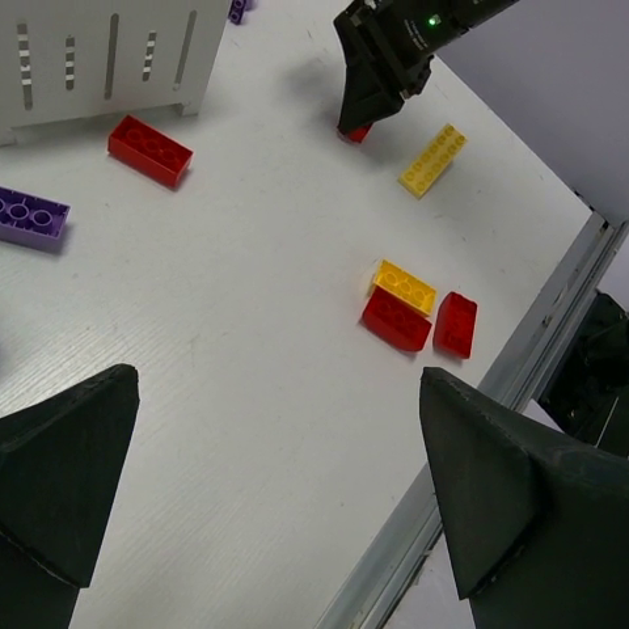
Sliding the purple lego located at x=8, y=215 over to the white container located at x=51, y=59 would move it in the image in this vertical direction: up.
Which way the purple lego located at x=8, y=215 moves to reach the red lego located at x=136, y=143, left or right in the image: right.
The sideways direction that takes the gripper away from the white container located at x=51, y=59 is right.
